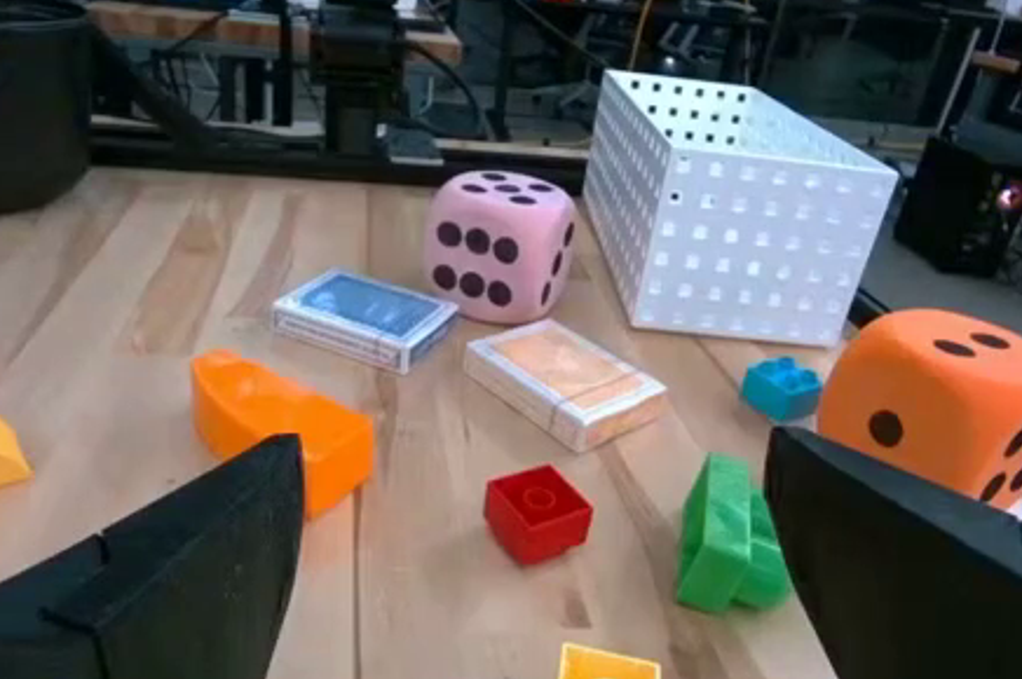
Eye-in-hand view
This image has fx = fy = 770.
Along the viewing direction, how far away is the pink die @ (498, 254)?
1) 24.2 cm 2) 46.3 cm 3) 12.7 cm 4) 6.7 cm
2
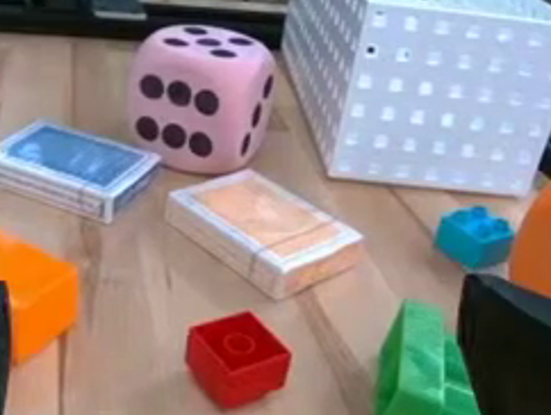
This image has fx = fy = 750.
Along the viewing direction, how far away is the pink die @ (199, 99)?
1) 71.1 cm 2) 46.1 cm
2
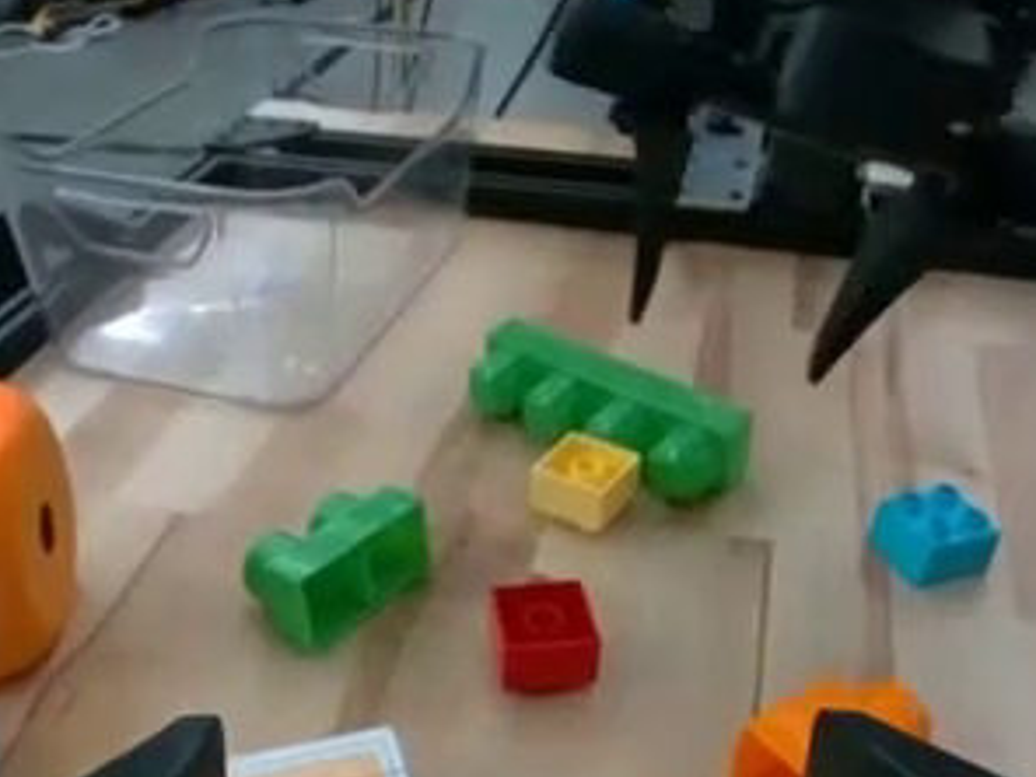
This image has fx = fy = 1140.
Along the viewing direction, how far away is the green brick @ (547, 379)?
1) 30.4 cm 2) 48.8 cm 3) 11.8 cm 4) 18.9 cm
2
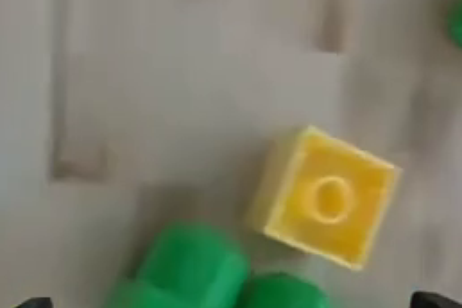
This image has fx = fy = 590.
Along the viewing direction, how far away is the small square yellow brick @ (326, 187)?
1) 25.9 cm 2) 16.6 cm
2
